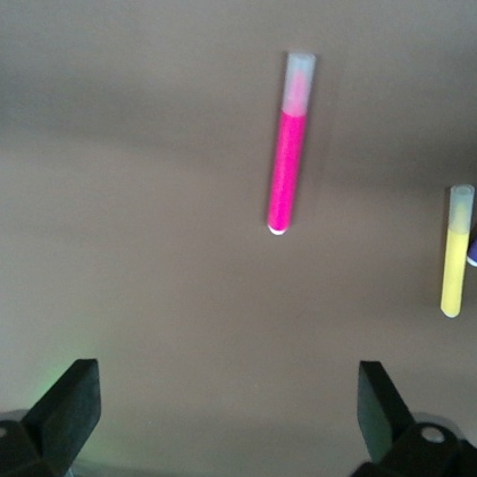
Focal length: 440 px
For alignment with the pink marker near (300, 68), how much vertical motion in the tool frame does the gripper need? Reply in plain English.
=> For the arm to point straight at the pink marker near (300, 68), its up/down shift in the gripper's own frame is 14.4 centimeters up.
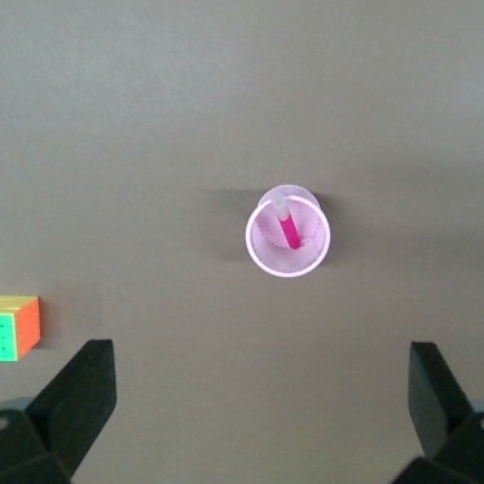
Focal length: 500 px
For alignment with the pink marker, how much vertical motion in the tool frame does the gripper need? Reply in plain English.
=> For the arm to point straight at the pink marker, its up/down shift in the gripper's own frame is 1.2 centimeters up.
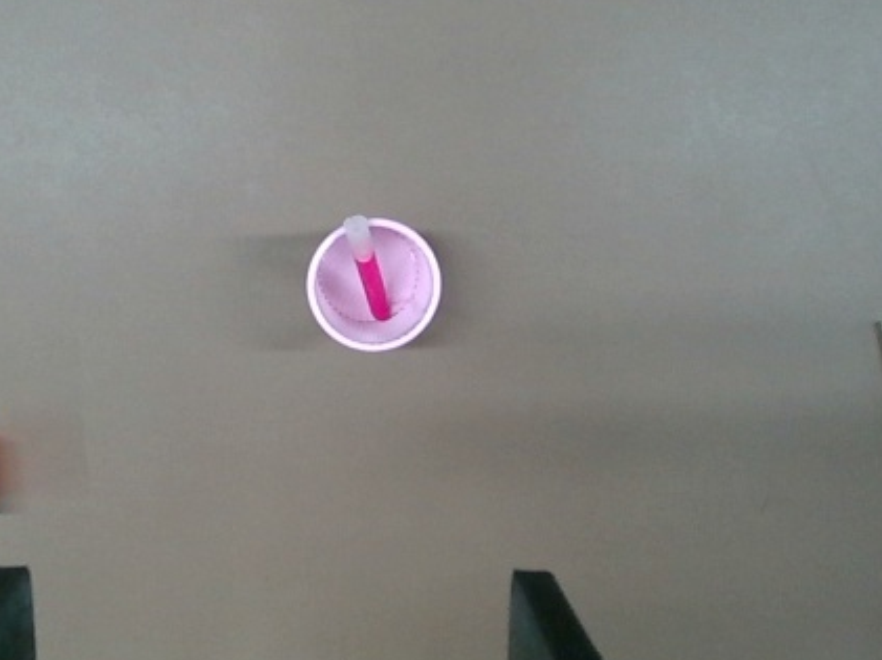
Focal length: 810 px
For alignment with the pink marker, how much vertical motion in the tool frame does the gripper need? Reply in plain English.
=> For the arm to point straight at the pink marker, its up/down shift in the gripper's own frame is 8.7 centimeters up.
